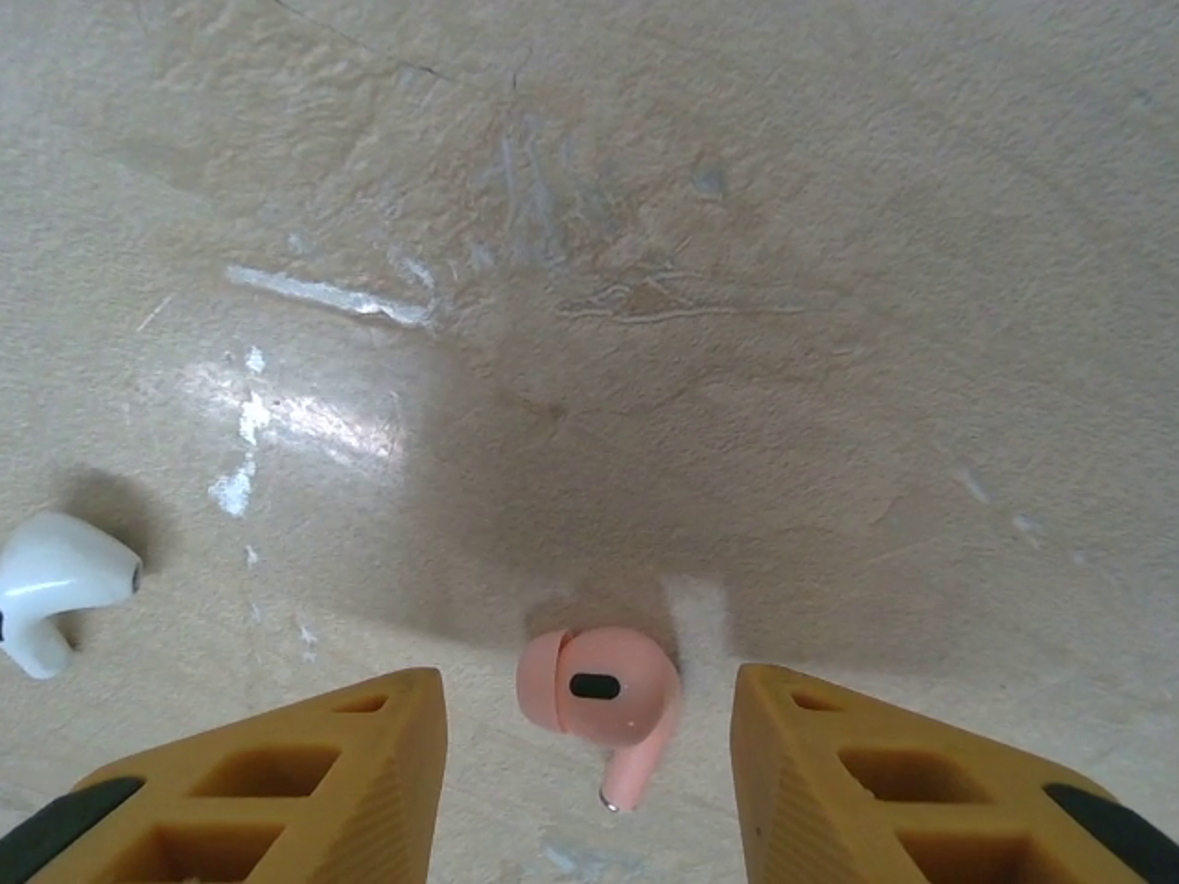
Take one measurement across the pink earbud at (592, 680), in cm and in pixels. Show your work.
Physical span ≈ 2.4 cm
Opposite edges: (550, 634), (660, 756)
Span in pixels = √((660 − 550)² + (756 − 634)²) = 164 px
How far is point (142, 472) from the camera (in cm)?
10.1
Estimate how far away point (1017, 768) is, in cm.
6.6
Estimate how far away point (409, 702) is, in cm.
8.0
